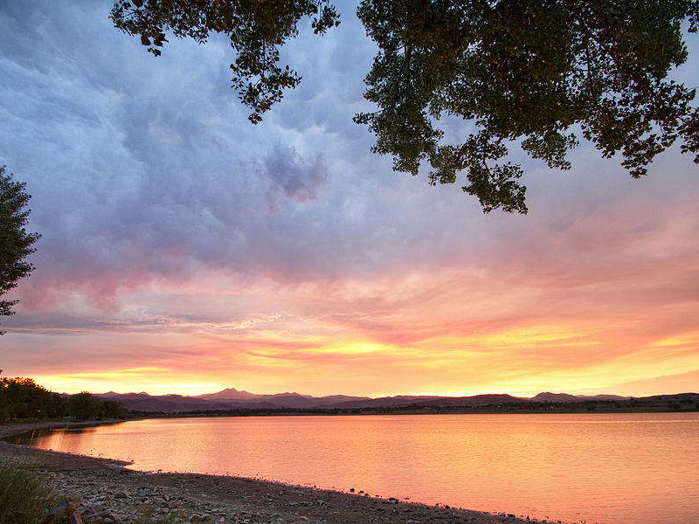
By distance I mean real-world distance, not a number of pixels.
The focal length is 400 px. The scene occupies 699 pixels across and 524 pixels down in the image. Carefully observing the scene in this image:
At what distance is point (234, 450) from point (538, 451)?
4171 centimetres

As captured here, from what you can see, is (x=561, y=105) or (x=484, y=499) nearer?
(x=561, y=105)

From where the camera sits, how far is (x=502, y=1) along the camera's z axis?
7.08 m

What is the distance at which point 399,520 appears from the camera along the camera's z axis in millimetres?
16696

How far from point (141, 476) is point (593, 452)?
51539 mm

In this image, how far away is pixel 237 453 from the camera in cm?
5343

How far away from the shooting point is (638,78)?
7.90 m

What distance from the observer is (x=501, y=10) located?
6.96 meters

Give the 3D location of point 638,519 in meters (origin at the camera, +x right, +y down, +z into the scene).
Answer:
(14.23, 12.69, 20.25)

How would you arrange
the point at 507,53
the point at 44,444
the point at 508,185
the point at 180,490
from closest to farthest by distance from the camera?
the point at 507,53, the point at 508,185, the point at 180,490, the point at 44,444

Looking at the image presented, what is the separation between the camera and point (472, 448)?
58.6 meters

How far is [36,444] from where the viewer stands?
56817 millimetres

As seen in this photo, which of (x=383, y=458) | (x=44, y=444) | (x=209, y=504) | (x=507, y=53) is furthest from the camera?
(x=44, y=444)

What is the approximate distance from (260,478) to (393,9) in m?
32.8

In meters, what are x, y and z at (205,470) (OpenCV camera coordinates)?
(-13.04, 18.88, 36.22)

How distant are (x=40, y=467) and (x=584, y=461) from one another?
4906 centimetres

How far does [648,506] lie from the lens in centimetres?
2306

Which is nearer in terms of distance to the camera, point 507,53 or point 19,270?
point 507,53

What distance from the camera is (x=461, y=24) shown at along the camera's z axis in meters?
6.96

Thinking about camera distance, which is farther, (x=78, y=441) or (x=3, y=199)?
(x=78, y=441)

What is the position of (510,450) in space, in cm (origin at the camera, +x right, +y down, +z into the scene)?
(2179, 2551, 5518)

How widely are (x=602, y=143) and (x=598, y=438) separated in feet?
273

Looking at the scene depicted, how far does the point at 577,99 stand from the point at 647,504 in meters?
26.1
